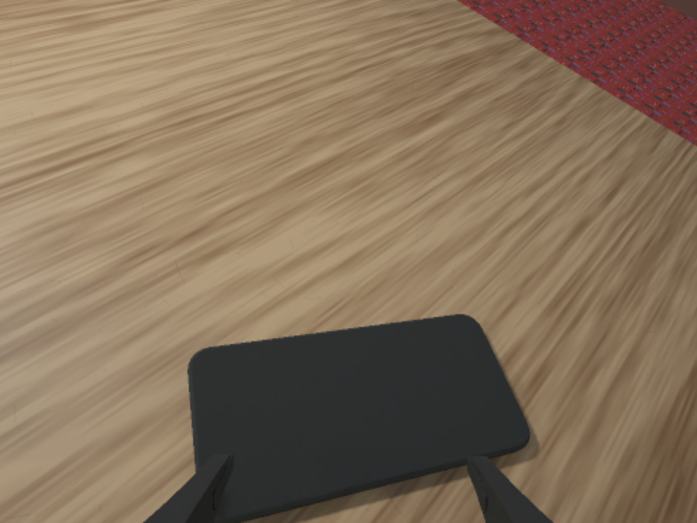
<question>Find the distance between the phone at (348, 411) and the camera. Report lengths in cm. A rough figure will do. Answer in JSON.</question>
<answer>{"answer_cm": 22}</answer>
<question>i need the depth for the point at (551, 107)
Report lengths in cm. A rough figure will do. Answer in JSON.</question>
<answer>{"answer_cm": 46}</answer>
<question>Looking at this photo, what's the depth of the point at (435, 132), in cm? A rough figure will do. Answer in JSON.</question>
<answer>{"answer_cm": 39}</answer>
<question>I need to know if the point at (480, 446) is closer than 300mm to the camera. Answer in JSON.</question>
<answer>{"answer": true}</answer>
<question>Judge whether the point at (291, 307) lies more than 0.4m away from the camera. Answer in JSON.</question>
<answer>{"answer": false}</answer>
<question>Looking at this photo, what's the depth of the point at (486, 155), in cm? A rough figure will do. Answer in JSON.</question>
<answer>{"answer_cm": 39}</answer>
